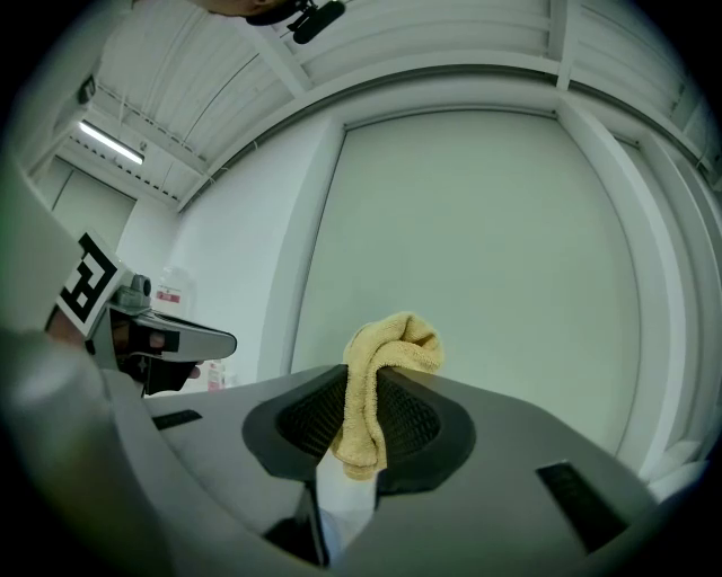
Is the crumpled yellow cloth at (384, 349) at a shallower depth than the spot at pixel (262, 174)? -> yes
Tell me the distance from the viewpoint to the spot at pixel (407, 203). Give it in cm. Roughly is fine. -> 64 cm
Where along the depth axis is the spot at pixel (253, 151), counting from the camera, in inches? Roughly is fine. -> 47 in
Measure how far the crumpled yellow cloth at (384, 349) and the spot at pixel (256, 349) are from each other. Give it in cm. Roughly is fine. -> 66 cm
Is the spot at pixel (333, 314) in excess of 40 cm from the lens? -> yes
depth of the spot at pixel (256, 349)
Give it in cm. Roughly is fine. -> 57 cm
